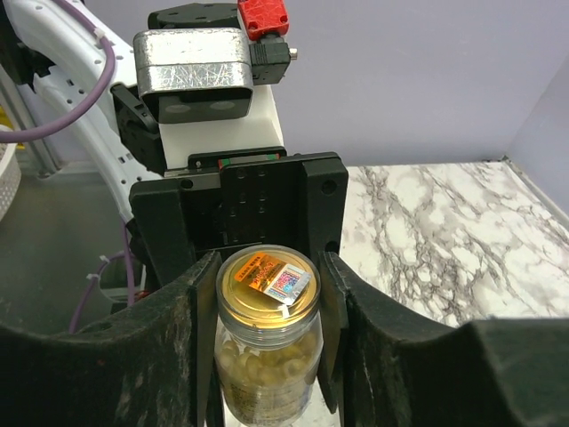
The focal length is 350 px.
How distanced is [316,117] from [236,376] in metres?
0.63

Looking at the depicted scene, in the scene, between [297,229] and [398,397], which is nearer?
[398,397]

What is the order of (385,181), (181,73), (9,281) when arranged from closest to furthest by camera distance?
1. (181,73)
2. (9,281)
3. (385,181)

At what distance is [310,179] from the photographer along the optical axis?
6.46 inches

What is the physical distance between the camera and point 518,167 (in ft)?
2.72

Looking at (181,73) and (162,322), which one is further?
(181,73)

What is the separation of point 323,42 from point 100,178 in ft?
1.60

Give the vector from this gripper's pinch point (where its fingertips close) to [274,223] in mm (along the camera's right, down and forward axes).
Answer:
(0, -14, 42)

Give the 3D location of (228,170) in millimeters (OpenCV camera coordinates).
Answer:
(-28, -21, 166)

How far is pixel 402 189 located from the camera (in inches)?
28.64

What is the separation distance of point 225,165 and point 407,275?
0.48 m

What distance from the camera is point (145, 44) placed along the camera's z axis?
0.12m

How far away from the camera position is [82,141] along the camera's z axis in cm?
41.3

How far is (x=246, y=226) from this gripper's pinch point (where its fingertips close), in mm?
44

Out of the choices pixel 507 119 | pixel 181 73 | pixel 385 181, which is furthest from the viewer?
pixel 507 119

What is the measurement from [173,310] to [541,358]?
0.07 meters

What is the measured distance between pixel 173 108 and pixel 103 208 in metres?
0.56

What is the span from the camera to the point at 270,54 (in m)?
0.14

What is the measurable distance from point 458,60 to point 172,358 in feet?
2.53

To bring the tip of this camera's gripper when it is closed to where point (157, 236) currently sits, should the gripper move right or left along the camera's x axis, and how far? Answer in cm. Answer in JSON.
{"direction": "left", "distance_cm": 5.1}

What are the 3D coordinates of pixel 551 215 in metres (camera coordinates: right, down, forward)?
(0.546, 0.001, 0.711)

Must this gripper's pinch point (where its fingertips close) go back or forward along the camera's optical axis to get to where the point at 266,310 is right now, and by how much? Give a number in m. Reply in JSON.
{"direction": "back", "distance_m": 0.027}

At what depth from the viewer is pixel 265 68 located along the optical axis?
0.14 meters

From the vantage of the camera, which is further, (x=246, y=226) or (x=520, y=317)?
(x=520, y=317)

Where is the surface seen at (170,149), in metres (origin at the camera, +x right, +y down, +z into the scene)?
(-0.056, -0.032, 0.170)

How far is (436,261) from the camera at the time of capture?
1.978 ft

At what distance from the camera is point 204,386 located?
11.1cm
